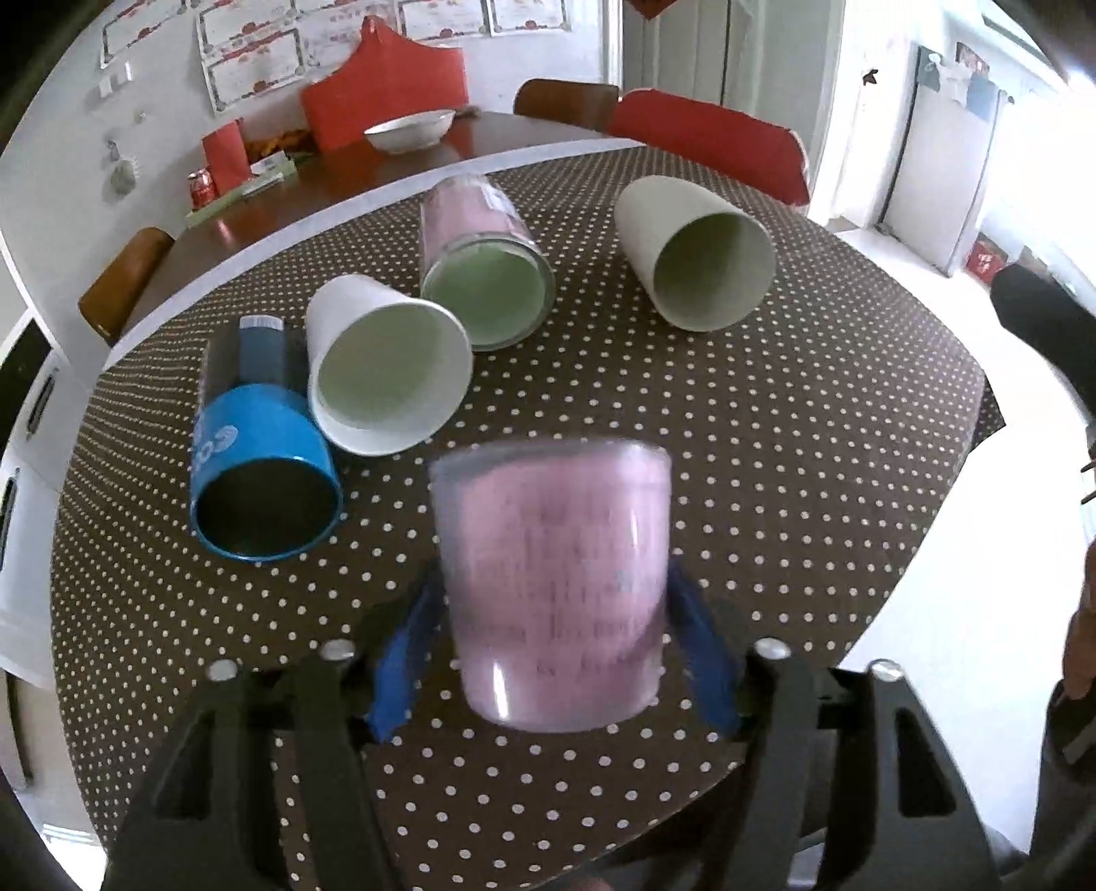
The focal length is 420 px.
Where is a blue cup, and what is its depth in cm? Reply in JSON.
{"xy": [264, 473], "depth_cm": 14.3}
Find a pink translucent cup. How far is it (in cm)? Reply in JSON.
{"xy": [555, 582], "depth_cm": 8.2}
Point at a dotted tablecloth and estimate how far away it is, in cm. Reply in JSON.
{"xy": [788, 445], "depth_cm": 18.6}
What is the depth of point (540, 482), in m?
0.085
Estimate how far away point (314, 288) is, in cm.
29.1
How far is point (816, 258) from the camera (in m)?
0.301
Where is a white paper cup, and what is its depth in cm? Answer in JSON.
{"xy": [383, 370], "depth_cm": 18.0}
